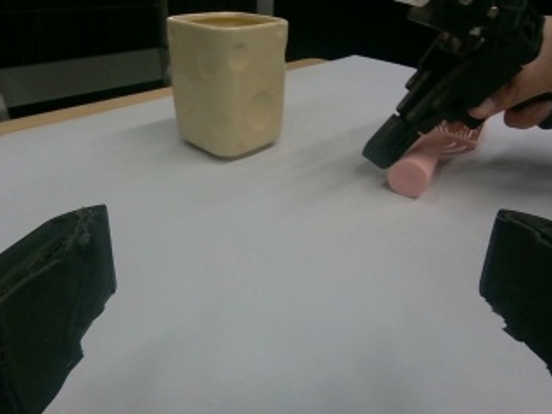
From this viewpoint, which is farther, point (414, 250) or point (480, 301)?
point (414, 250)

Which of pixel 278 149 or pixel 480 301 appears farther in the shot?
pixel 278 149

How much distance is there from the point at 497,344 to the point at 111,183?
0.913 feet

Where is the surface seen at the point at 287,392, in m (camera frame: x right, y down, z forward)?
(0.005, 0.080, 0.161)

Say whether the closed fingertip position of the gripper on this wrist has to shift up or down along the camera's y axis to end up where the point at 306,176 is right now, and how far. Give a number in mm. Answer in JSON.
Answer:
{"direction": "up", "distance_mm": 33}

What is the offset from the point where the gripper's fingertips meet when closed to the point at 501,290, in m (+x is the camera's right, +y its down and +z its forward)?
(0.045, 0.011, -0.029)

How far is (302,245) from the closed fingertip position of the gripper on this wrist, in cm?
13.1

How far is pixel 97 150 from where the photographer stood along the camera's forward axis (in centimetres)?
34.3

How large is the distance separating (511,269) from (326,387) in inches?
4.27

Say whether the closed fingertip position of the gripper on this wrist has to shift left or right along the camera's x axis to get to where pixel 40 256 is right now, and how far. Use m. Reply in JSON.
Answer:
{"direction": "left", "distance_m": 0.048}

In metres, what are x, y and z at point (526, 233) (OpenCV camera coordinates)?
(0.051, 0.005, 0.078)

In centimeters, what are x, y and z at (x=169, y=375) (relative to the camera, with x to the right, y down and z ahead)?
(-4.7, 7.4, 16.3)

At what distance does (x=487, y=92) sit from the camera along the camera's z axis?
9.97 inches

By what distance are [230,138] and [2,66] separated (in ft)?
5.117

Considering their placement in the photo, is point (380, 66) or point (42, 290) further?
point (380, 66)

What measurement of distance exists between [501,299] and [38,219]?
270 mm

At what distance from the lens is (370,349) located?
0.181m

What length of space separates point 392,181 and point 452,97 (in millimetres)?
76

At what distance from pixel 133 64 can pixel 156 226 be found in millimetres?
1729

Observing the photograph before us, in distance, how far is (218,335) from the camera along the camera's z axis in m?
0.183

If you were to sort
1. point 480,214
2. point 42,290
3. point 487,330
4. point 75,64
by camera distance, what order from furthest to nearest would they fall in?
point 75,64
point 480,214
point 487,330
point 42,290

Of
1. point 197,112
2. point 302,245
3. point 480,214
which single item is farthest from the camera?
point 197,112

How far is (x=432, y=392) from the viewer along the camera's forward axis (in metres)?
0.165

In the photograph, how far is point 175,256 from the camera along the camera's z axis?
0.747 feet

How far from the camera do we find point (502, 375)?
0.570 ft

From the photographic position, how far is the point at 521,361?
7.11 inches

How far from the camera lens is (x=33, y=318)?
0.200ft
